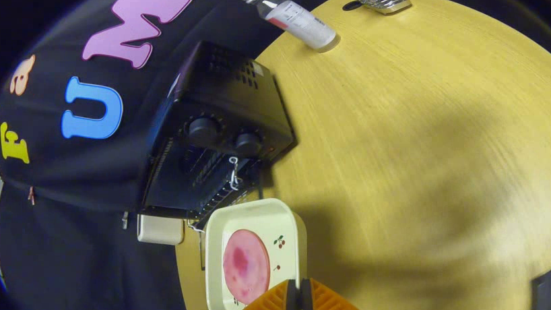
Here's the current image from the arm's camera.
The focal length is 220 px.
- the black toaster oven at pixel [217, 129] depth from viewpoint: 25.8 cm
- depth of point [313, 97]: 35.7 cm
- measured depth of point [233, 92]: 27.7 cm
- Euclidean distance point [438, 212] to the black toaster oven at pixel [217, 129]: 26.1 cm
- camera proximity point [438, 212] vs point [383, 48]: Point [438, 212]
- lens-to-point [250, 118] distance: 26.6 cm
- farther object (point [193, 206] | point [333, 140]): Point [193, 206]
